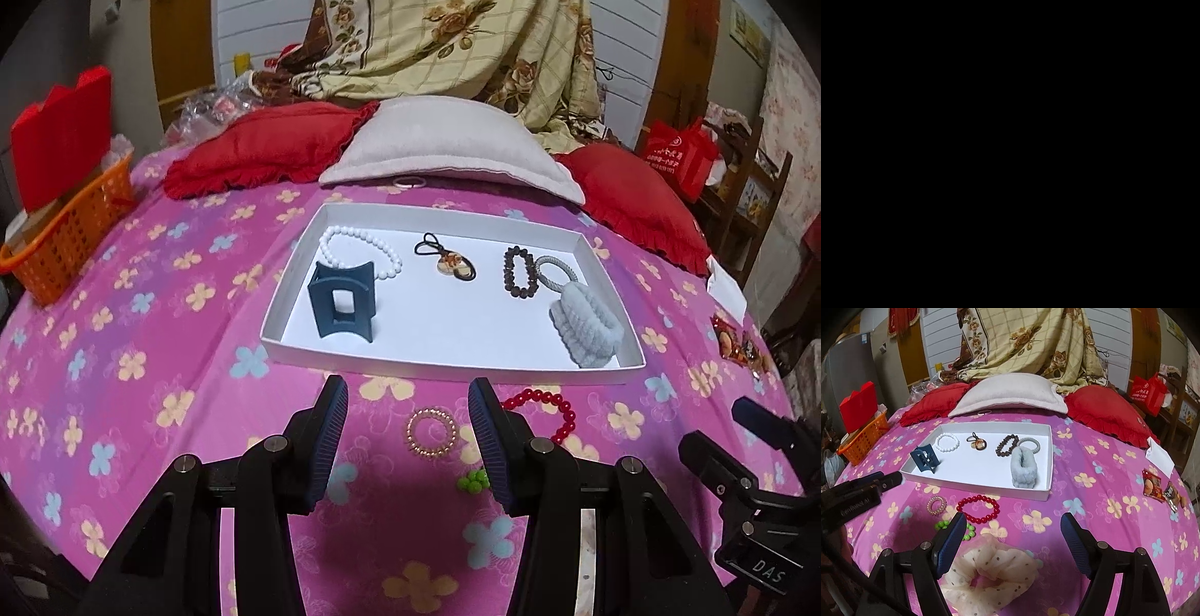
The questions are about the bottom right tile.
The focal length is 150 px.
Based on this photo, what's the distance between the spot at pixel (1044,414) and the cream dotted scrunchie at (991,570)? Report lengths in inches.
19.0 inches
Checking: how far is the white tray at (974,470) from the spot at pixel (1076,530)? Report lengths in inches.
10.4 inches
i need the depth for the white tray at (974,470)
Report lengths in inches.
12.4 inches
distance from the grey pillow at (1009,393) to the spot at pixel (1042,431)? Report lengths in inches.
7.8 inches
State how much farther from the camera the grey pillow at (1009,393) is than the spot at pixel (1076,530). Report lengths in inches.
15.5 inches
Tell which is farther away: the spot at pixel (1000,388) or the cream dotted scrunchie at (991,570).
The spot at pixel (1000,388)
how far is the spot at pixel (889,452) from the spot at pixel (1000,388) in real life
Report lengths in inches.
18.9 inches
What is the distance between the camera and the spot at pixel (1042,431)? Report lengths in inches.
15.1 inches
